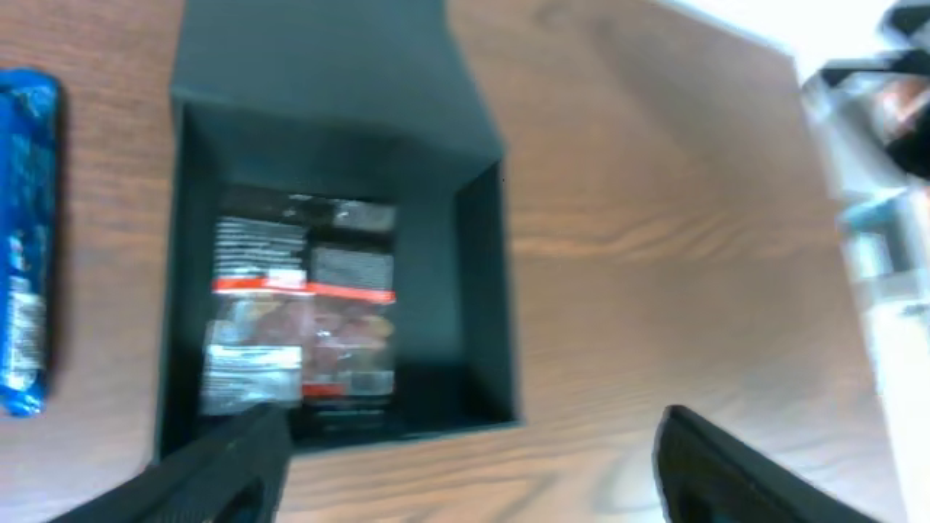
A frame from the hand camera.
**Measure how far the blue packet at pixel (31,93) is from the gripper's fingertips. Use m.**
0.32

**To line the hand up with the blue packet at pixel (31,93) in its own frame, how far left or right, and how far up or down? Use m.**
left: 0.24; up: 0.04

